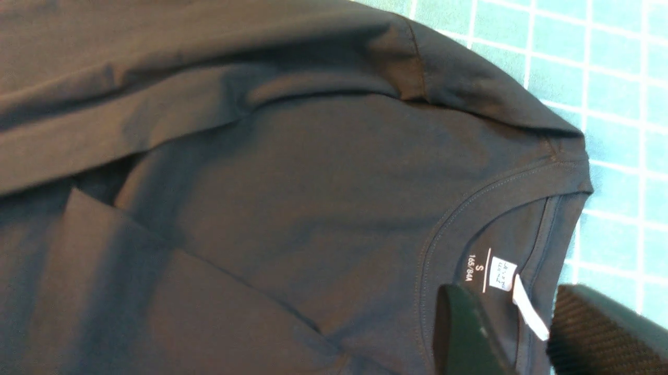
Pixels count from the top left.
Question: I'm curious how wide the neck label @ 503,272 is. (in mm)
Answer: 17 mm

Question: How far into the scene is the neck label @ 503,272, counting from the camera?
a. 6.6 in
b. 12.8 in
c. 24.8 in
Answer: b

